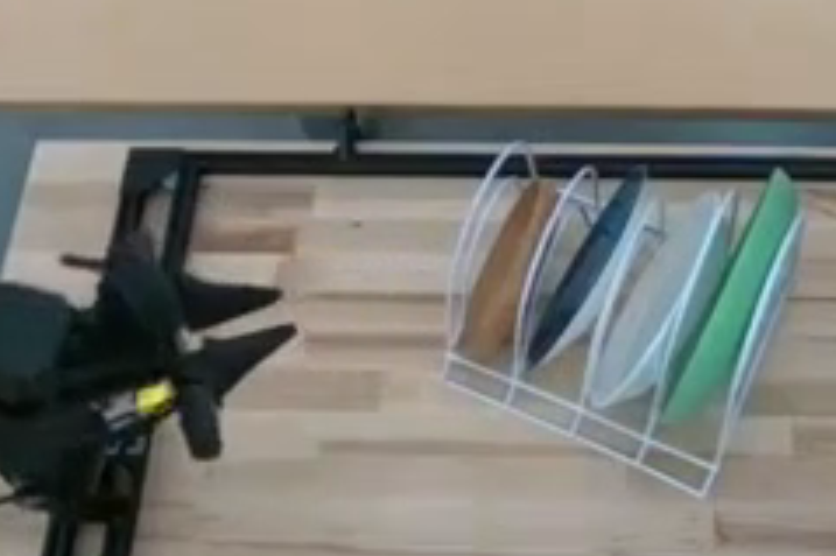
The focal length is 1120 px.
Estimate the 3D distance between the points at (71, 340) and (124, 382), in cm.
4.4
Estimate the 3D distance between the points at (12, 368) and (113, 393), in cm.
11.1
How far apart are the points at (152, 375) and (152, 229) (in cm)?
11.4
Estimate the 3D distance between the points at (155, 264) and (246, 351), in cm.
9.1
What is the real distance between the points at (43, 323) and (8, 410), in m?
0.095
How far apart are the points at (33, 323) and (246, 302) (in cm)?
17.8
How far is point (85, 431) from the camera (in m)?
0.932
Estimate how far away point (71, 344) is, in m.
0.751
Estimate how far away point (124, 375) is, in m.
0.765
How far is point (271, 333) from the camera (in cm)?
81.5
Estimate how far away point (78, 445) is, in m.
0.926
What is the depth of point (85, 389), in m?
0.755
